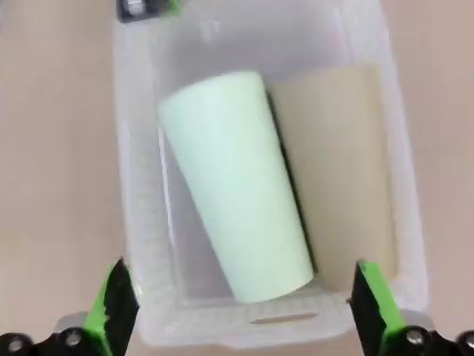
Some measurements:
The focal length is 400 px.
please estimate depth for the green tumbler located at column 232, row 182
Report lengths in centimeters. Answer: roughly 26.1 centimeters
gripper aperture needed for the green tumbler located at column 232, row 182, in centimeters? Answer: roughly 6.7 centimeters
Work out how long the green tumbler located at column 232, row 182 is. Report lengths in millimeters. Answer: roughly 154 millimeters
